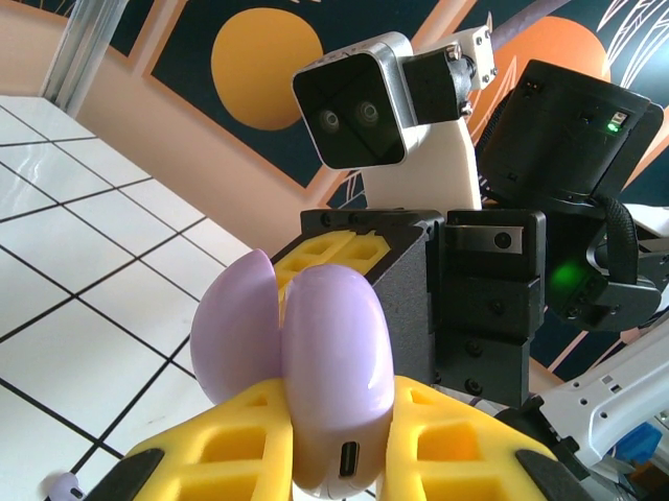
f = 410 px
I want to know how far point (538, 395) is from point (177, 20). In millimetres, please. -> 702 millimetres
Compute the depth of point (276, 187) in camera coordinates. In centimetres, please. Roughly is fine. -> 69 centimetres
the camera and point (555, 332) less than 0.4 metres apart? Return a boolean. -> false
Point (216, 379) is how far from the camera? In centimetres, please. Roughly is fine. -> 10 centimetres
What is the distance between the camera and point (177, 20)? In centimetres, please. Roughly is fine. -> 63 centimetres
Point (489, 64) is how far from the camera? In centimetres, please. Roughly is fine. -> 16 centimetres
